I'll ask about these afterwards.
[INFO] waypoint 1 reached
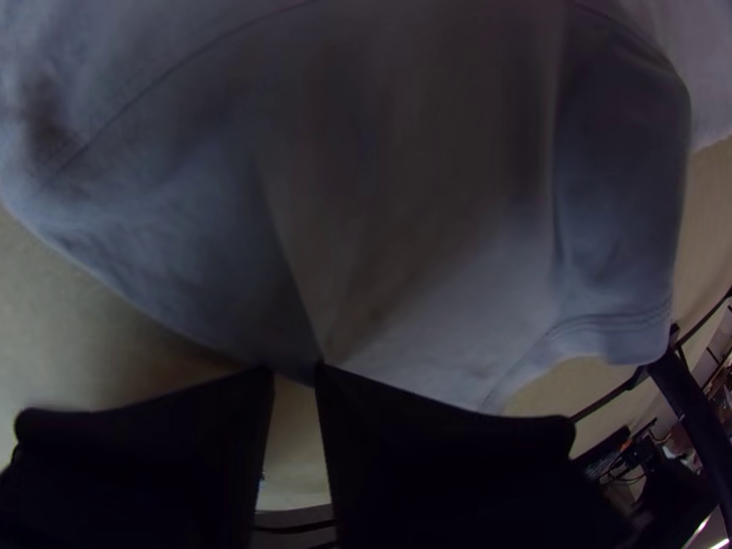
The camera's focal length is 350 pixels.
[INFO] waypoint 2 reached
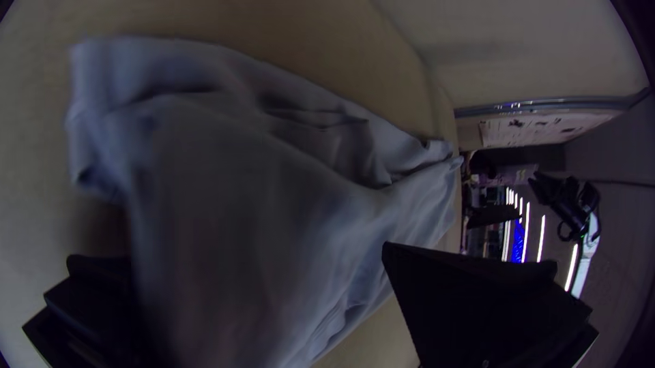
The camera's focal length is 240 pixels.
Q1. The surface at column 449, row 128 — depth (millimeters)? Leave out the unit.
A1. 615

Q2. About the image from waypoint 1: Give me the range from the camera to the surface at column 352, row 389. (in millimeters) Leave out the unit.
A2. 73

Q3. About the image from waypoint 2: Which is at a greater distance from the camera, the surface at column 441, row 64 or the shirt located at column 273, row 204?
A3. surface at column 441, row 64

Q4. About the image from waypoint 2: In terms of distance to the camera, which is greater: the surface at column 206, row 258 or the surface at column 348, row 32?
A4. surface at column 348, row 32

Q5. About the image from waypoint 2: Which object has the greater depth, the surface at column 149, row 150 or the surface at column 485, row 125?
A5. surface at column 485, row 125

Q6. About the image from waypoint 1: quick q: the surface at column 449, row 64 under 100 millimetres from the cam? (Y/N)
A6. Y.

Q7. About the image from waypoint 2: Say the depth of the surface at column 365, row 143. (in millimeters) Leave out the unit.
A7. 181

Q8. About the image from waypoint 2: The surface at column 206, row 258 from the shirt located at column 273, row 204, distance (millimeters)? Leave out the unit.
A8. 40

